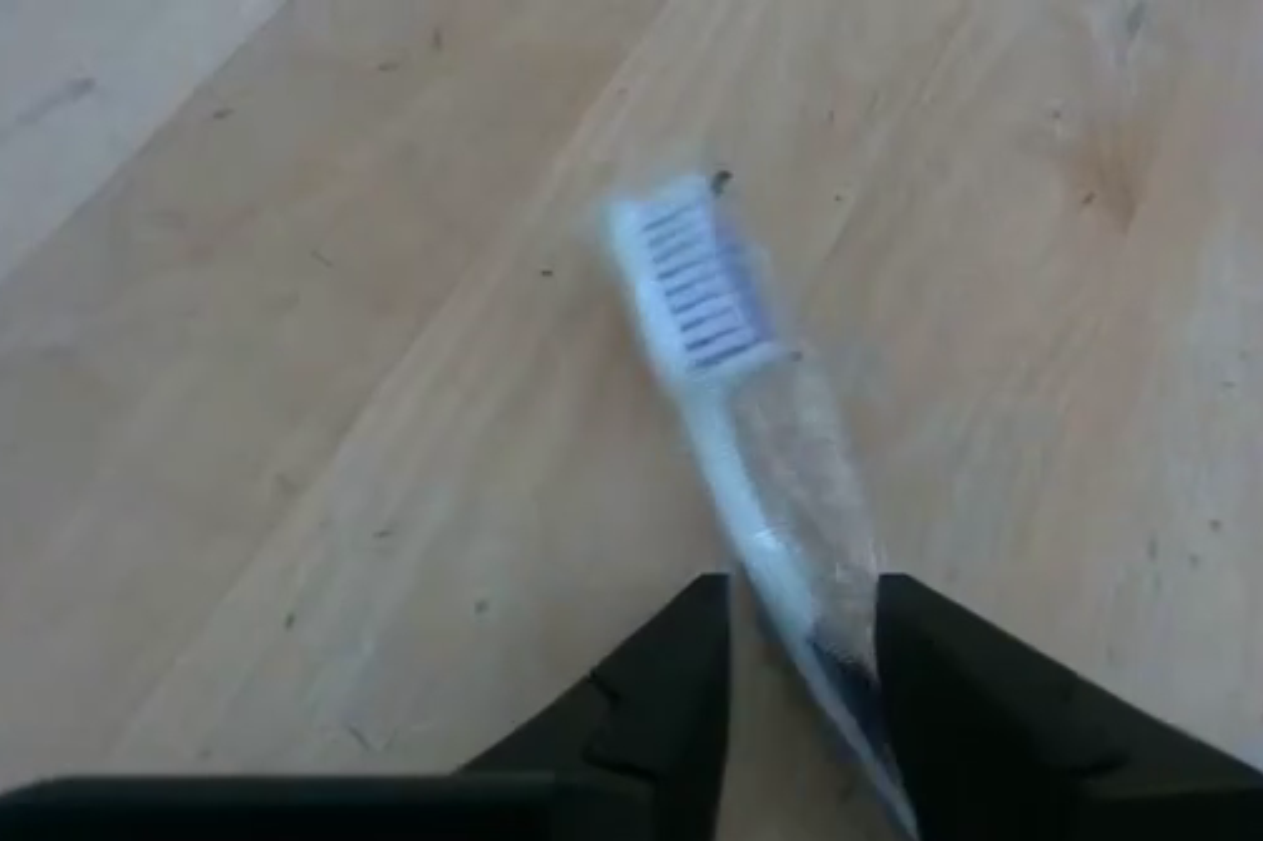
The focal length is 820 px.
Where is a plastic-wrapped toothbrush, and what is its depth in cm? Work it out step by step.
Position in the image: (741, 377)
Opposite edges: (728, 536), (854, 480)
Apparent span = sqrt((854 - 728)**2 + (536 - 480)**2) = 138 px
True span ~ 1.9 cm
Depth = focal length * true span / apparent span = 820 * 1.9 / 138 = 11.3 cm
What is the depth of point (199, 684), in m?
0.09
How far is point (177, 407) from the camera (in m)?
0.10
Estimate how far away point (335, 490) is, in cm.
9.8
